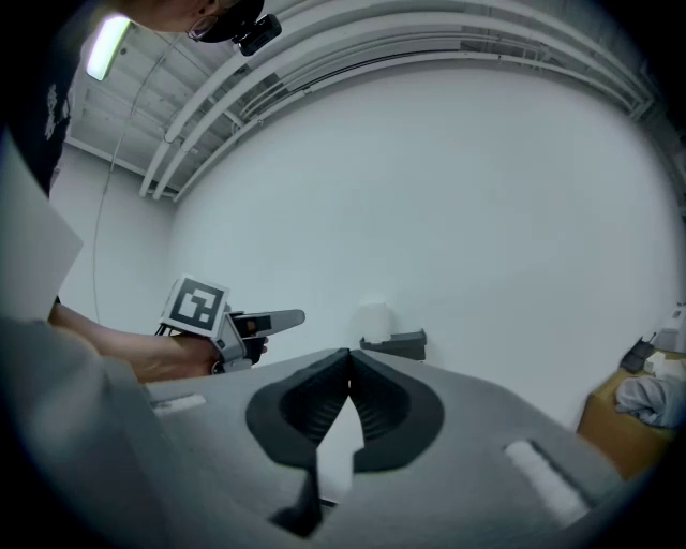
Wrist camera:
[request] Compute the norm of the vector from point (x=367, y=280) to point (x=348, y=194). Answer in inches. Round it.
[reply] 13
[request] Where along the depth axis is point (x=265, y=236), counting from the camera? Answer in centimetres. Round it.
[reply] 70
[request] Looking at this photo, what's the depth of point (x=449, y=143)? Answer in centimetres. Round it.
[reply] 47
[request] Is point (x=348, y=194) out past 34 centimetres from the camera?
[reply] yes
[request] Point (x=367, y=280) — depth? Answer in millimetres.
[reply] 510
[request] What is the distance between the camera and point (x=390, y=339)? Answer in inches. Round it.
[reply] 16
